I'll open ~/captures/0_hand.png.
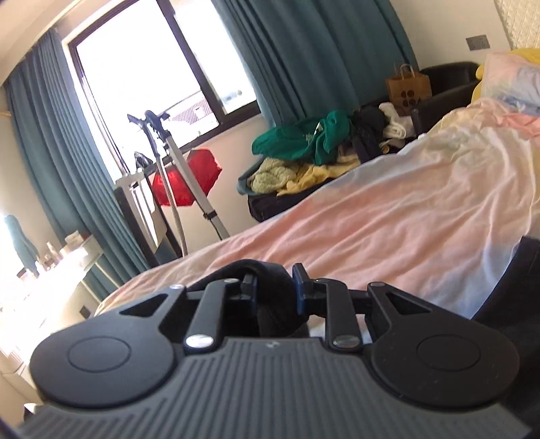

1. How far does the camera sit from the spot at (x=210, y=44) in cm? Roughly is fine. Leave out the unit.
150
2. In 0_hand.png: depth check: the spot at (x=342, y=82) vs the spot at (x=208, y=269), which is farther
spot at (x=342, y=82)
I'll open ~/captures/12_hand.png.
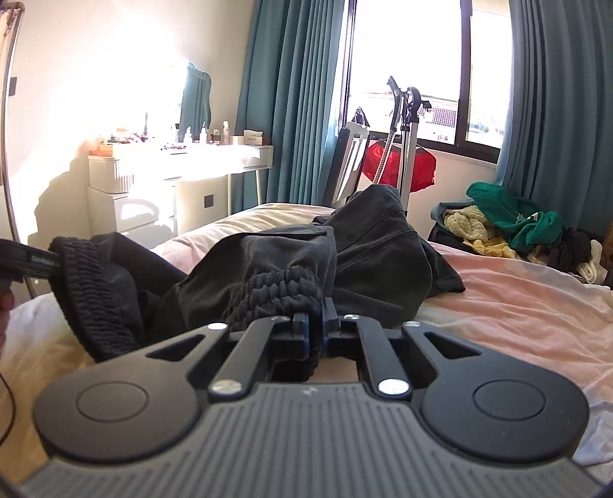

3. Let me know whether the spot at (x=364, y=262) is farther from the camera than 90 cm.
No.
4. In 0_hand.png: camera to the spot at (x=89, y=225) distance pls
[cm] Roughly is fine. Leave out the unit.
154
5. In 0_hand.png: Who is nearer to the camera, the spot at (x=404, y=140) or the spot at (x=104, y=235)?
spot at (x=404, y=140)
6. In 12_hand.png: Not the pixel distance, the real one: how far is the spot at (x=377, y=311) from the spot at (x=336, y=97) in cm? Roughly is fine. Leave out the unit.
175
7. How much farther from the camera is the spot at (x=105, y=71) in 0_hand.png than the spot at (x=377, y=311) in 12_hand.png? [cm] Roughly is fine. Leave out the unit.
110
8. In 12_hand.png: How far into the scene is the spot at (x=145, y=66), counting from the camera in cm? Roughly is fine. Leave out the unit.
124
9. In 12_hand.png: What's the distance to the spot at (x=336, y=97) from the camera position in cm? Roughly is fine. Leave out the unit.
176
